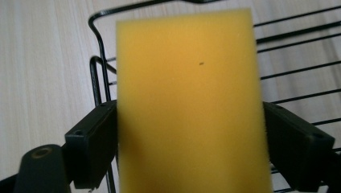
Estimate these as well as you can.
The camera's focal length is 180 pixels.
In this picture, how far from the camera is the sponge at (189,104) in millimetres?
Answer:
76
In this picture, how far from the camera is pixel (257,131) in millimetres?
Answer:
76
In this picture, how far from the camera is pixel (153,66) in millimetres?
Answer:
76
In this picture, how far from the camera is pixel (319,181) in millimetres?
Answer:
60
